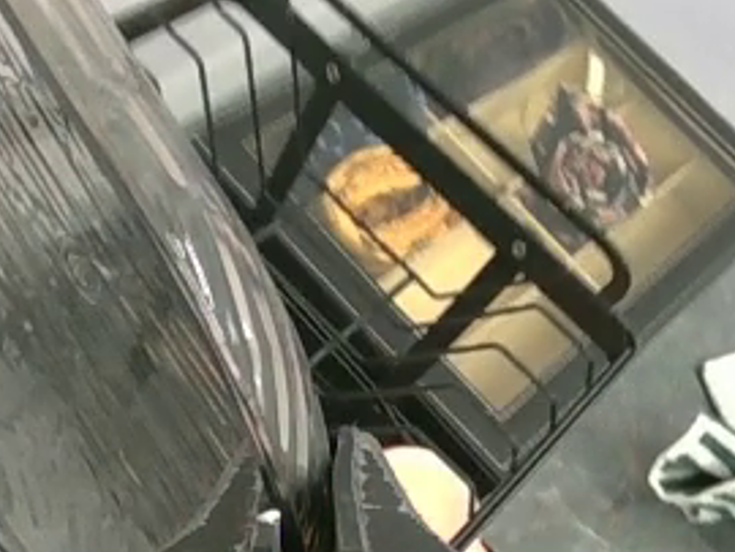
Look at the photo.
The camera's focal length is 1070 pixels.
Which is the more distant of the point at <80, 42> and the point at <349, 330>?
Answer: The point at <349, 330>.
Find the distance between the point at <551, 539> and the camera.
Answer: 0.605 m.
Can you tell how far the point at <698, 188> is from the camera?
Answer: 0.699 m.
Straight-line distance, the point at <649, 169> to the point at <717, 121>?
Answer: 0.074 m.
i need the depth for the point at <649, 169>
Answer: 0.692 m.
Could you estimate how far the point at <562, 115> is from the camera?
Answer: 0.688 m.
please estimate depth for the point at <717, 121>
Answer: 0.728 m.
Please determine how far apart the point at <562, 115> and the point at <349, 330> are.
Answer: 0.233 m.
